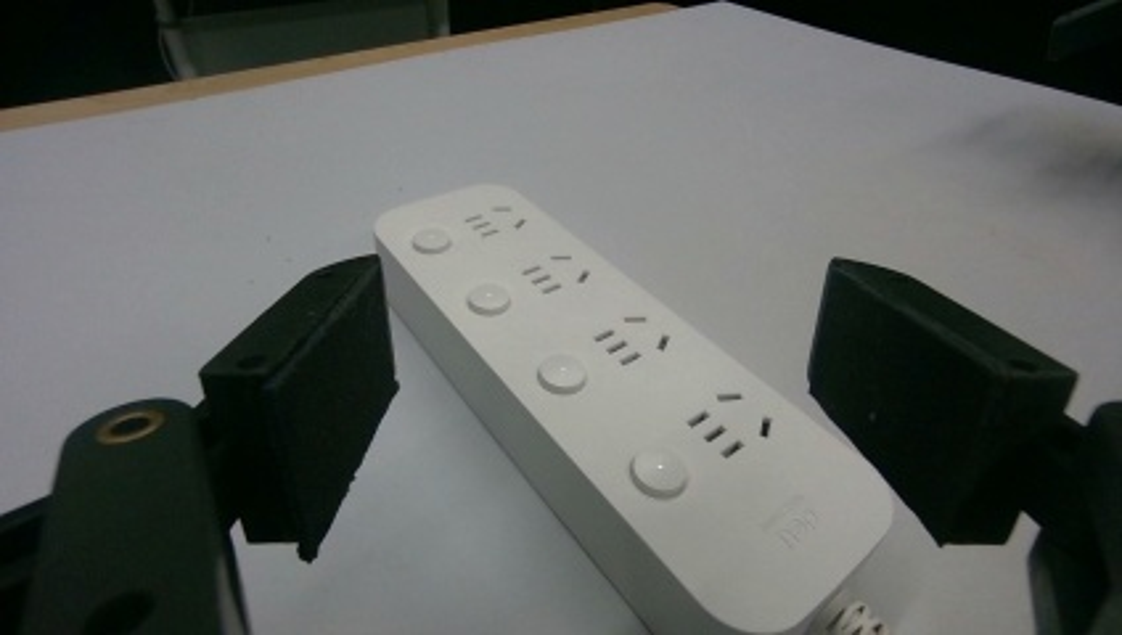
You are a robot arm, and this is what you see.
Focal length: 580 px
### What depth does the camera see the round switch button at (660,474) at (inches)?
5.9 in.

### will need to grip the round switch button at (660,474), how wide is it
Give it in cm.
1.4 cm.

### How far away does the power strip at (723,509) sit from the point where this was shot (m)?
0.145 m.

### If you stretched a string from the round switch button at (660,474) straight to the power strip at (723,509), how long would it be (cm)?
1.8 cm.

